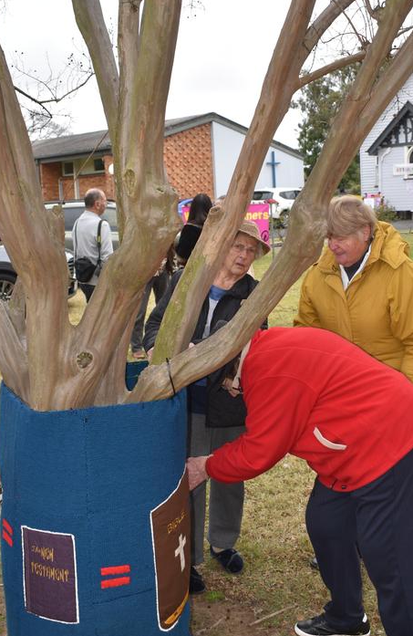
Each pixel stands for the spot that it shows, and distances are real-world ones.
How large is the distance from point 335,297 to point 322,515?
1036 mm

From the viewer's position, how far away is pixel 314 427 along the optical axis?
264cm

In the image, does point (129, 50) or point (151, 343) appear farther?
point (151, 343)

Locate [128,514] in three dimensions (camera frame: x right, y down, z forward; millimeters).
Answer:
(-273, 683, 2559)

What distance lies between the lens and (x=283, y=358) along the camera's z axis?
2.58m

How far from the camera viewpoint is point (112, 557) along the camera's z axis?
2.55 metres

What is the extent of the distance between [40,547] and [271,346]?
1.07 metres

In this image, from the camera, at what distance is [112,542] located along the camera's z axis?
2544mm

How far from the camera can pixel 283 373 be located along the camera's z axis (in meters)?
2.57

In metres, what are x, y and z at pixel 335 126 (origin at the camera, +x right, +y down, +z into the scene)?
(0.45, -0.66, 2.46)

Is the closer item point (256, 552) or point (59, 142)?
point (256, 552)

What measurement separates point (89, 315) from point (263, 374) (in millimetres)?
665

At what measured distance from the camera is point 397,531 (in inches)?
104

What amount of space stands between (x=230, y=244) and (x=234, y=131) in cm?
2860

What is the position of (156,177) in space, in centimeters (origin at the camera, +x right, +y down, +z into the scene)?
(-17, -47, 241)

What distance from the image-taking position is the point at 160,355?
2.76m

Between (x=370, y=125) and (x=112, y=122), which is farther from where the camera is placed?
(x=112, y=122)

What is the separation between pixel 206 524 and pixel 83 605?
6.54 ft

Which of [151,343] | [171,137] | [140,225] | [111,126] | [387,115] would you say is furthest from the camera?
[387,115]

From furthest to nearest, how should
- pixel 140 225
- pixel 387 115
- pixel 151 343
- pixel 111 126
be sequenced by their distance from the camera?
pixel 387 115 > pixel 151 343 > pixel 111 126 > pixel 140 225

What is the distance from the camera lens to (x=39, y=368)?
2.62 meters

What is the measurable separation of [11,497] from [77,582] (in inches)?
15.1

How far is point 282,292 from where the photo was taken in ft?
8.63
